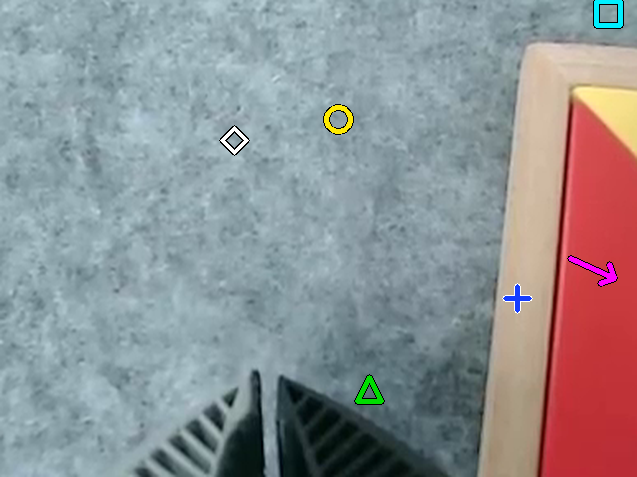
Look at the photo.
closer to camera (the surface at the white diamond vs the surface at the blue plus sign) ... the surface at the blue plus sign
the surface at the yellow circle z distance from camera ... 0.173 m
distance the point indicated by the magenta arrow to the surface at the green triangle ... 0.055 m
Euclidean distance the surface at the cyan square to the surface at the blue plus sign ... 0.068 m
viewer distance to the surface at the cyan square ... 0.168 m
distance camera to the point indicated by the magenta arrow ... 0.149 m
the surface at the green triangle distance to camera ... 0.157 m
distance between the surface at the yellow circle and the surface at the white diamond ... 0.025 m
